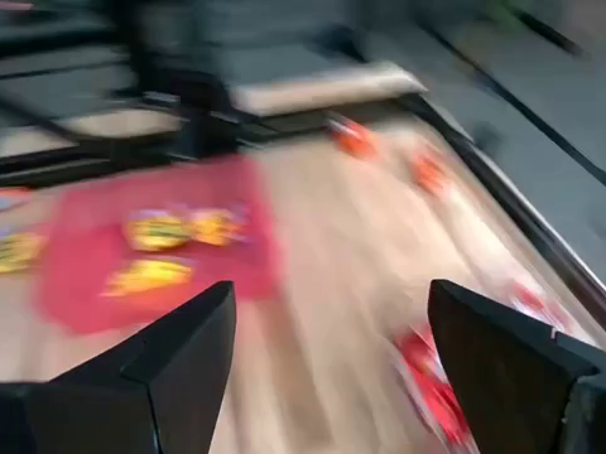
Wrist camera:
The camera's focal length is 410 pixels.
What's the camera's distance to the spot at pixel (x=326, y=221)? That's 56 cm.
The spot at pixel (x=190, y=148) is how far from the camera? 63 cm.
What depth would a depth sensor at the camera report for the spot at pixel (x=466, y=435)? 34 cm.
What's the depth to the spot at pixel (x=547, y=111)? Roughly 223 cm from the viewpoint.
